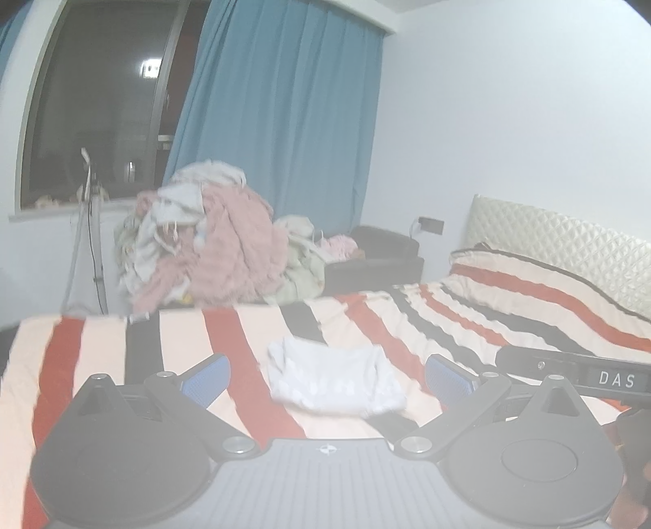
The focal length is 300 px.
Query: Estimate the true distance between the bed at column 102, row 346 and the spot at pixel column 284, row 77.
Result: about 184.7 cm
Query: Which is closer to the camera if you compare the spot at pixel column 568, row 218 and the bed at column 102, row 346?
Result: the bed at column 102, row 346
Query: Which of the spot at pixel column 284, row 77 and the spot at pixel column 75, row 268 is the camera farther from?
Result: the spot at pixel column 284, row 77
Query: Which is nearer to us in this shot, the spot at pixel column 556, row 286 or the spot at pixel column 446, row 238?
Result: the spot at pixel column 556, row 286
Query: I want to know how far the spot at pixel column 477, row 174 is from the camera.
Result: about 145.8 cm
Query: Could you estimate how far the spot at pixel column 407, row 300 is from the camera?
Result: about 108.1 cm
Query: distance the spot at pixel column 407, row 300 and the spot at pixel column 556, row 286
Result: about 69.1 cm
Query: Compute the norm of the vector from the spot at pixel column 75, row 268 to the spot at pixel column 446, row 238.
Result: about 211.8 cm
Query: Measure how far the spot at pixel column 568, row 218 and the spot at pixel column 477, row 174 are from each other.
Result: about 58.6 cm
